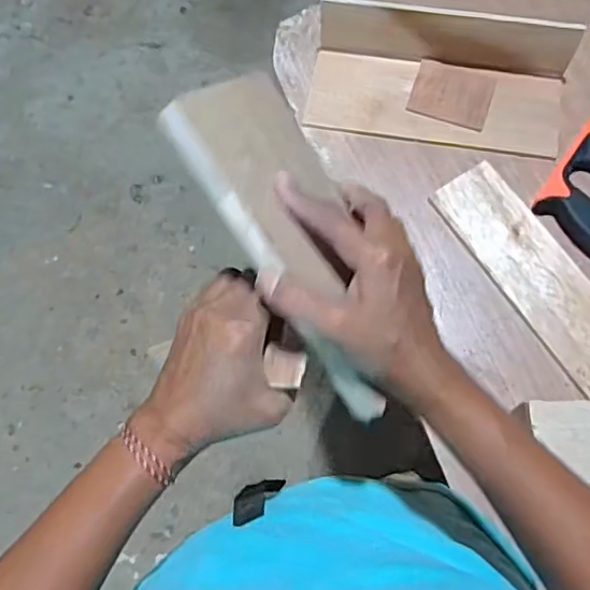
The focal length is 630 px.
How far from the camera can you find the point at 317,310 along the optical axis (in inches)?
13.21

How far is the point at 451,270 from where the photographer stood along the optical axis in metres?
0.604

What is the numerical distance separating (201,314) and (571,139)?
1.500 feet

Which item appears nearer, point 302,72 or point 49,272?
point 302,72

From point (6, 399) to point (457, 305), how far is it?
114.5 cm

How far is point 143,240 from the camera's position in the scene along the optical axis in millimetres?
1480

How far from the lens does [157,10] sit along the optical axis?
5.494 feet

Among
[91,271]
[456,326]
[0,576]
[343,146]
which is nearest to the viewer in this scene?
[0,576]

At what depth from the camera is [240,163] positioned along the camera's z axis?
13.61 inches

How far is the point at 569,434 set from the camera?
49.2cm

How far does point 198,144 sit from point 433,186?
0.355 meters

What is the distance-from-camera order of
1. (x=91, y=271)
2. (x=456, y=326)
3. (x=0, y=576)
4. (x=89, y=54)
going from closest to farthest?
1. (x=0, y=576)
2. (x=456, y=326)
3. (x=91, y=271)
4. (x=89, y=54)

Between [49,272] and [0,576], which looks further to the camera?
[49,272]

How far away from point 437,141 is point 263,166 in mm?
344

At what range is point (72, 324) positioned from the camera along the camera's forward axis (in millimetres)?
1452

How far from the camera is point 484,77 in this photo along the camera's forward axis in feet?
2.171

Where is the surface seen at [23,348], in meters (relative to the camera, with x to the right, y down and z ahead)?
(-0.613, 0.121, 1.436)

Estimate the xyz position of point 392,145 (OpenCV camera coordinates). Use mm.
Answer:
(103, -156, 649)

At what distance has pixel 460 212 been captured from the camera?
0.611 meters

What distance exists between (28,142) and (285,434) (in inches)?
37.98

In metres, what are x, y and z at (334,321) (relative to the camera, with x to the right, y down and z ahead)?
(0.021, 0.014, 0.333)

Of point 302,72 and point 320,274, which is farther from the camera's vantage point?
point 302,72

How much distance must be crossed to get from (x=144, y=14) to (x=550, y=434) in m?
1.575
